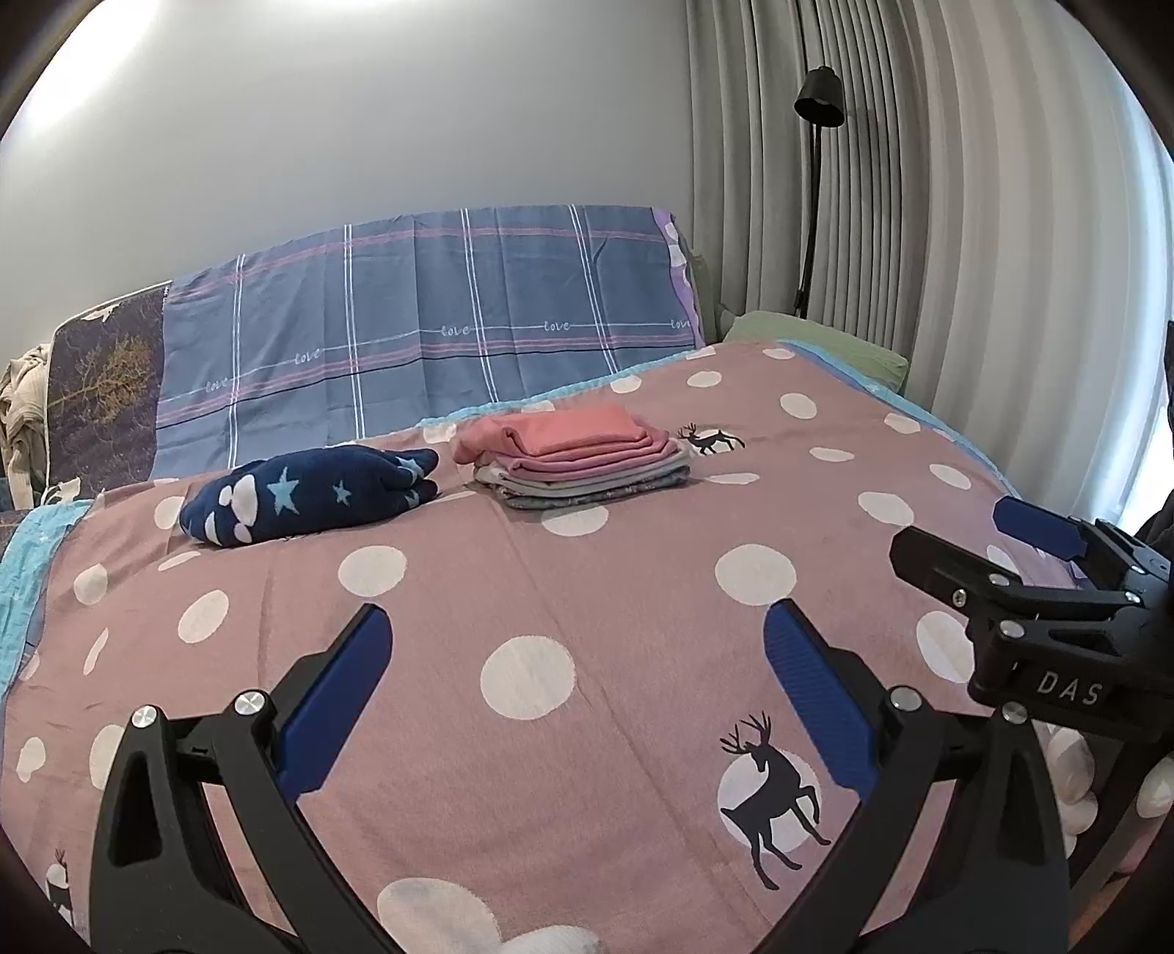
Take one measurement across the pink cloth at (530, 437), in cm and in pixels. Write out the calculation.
Physical span ≈ 23.6 cm
Edges: (453, 446), (643, 425)
Span in the image = √((643 - 453)² + (446 - 425)²) = 191 px
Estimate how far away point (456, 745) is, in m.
0.23
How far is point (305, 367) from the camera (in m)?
0.86
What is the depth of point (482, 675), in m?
0.28
